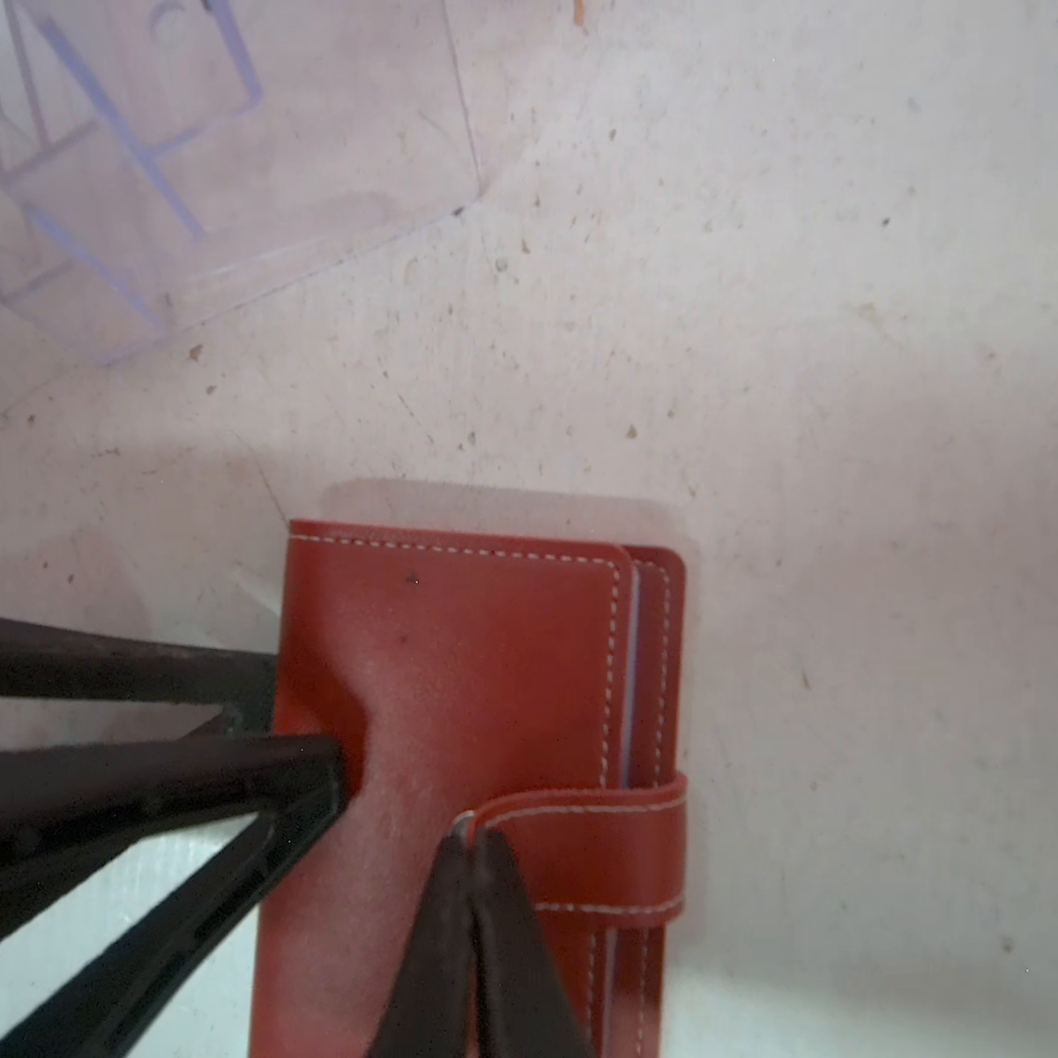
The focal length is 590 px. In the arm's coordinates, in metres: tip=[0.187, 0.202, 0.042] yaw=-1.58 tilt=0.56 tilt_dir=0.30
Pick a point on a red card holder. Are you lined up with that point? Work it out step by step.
Red card holder: pixel (484, 659)
Where the gripper would land: (471, 830)
Offset right in the image ≈ 0.003 m
Offset up in the image ≈ 0.029 m
Image right, in the arm's axes = (cos(yaw), sin(yaw)) = (cos(-1.58), sin(-1.58)) = (-0.009, -1.000)
Image up, in the arm's axes = (-sin(yaw), cos(yaw)) = (1.000, -0.009)
Move = offset right × image right + offset up × image up = 0.003 × (-0.009, -1.000) + 0.029 × (1.000, -0.009) = (0.029, -0.003) m
Goal = tip + move = (0.187, 0.202) + (0.029, -0.003) = (0.216, 0.199) m
Distance to move = √(0.029² + (-0.003)²) = 0.029 m
Lined up (within 0.02 m)? 0.029 ≥ 0.02, so no
